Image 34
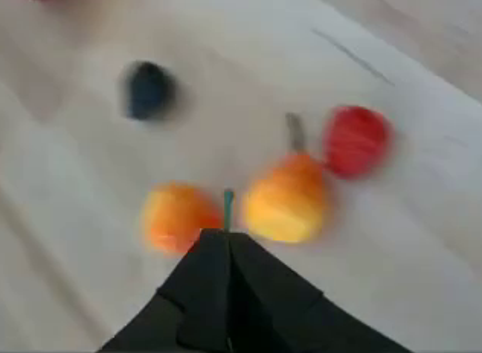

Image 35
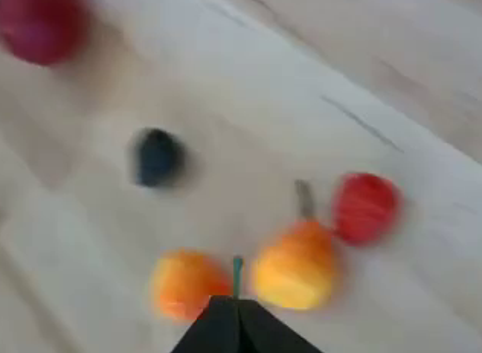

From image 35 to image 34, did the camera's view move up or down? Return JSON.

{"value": "down"}

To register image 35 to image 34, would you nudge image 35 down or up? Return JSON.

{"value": "up"}

